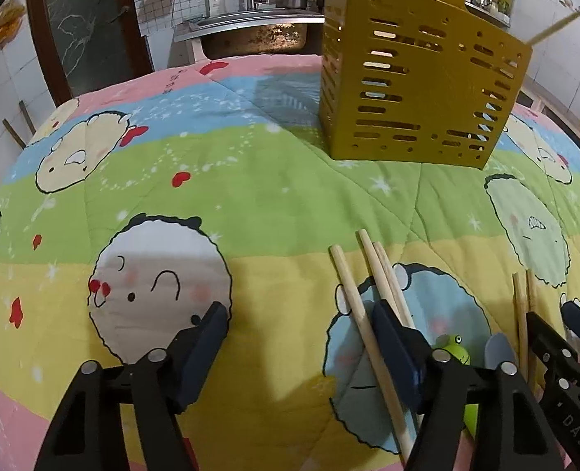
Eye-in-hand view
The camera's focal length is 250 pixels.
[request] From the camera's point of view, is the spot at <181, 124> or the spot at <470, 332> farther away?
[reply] The spot at <181, 124>.
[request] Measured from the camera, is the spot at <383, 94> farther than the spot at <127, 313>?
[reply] Yes.
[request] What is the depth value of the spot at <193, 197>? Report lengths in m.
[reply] 0.156 m.
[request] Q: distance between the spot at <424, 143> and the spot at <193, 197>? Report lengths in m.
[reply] 0.170 m.
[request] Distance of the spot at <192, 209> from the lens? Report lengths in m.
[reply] 0.150 m.
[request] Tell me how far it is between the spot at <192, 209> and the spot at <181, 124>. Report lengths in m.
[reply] 0.107 m.
